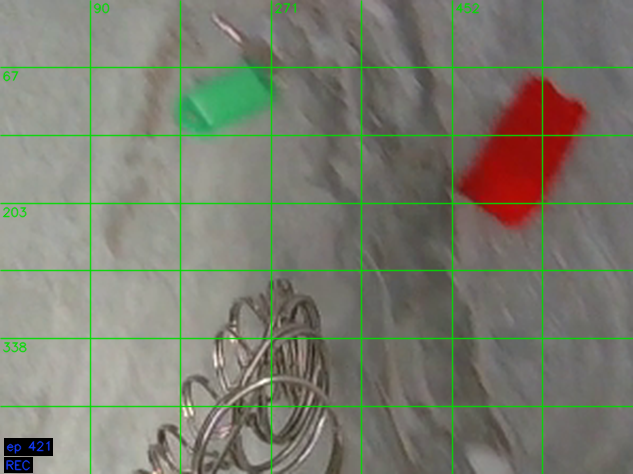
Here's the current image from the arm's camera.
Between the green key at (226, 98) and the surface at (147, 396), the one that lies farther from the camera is the green key at (226, 98).
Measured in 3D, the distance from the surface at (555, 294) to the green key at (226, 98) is 16.1 cm.
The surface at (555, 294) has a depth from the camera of 36.7 cm.
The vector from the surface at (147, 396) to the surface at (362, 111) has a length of 16.3 cm.
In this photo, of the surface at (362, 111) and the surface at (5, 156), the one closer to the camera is the surface at (5, 156).
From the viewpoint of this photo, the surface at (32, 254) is 29.2 cm away.
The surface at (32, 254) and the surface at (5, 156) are 4.2 cm apart.
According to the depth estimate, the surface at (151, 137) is 33.2 cm from the camera.
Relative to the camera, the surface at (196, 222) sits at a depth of 32.2 cm.
